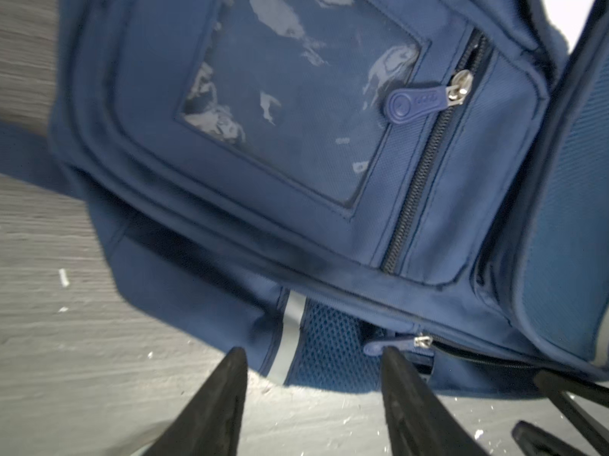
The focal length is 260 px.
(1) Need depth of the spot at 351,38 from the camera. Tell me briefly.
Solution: From the lens, the spot at 351,38 is about 11.1 cm away.
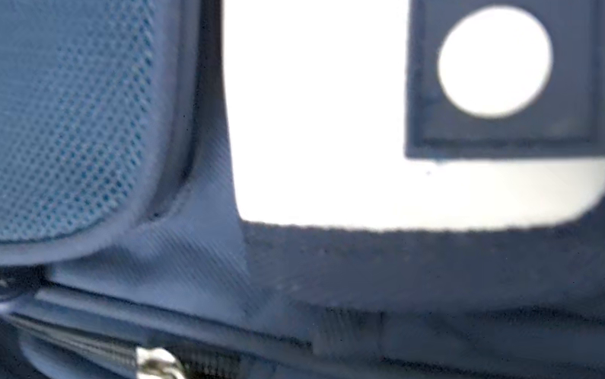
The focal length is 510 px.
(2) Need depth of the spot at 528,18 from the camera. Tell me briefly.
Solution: From the lens, the spot at 528,18 is about 6.6 cm away.
